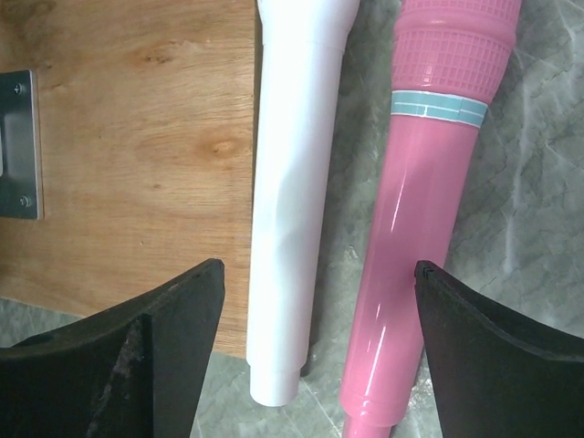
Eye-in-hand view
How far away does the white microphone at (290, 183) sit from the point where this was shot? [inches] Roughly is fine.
7 in.
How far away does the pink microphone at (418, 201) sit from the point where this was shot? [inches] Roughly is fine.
6 in.
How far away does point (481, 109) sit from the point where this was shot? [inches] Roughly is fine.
5 in.
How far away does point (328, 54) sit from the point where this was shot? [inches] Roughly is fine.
6 in.
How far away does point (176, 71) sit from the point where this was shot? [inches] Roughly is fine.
9 in.
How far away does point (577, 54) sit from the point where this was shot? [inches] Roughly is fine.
6 in.
